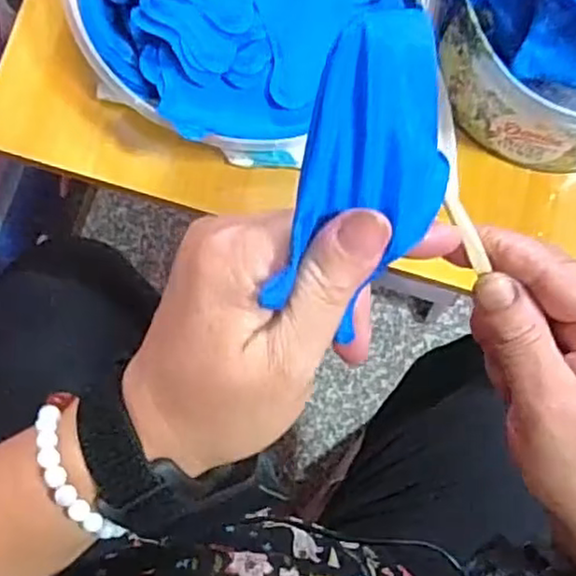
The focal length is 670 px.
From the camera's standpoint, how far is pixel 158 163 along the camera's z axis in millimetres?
481

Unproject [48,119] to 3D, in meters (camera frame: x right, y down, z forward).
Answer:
(-0.162, -0.109, 0.474)

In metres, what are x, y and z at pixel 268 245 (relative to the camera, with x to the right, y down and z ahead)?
(-0.007, -0.012, 0.223)

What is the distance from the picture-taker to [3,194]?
702 mm

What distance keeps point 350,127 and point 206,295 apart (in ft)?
0.227

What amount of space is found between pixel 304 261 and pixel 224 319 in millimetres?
33

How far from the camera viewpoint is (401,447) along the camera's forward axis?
0.505 meters

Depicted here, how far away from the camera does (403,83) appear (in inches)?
8.64

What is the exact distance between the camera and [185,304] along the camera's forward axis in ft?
0.740

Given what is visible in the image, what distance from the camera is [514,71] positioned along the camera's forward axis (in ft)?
1.396

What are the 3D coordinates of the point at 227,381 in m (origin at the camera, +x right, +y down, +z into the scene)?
(-0.020, 0.032, 0.216)

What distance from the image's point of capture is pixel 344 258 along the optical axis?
218 mm

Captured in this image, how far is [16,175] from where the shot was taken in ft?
2.354

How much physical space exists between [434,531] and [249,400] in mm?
308

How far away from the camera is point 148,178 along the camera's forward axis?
47.1cm

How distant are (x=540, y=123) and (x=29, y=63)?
338 mm
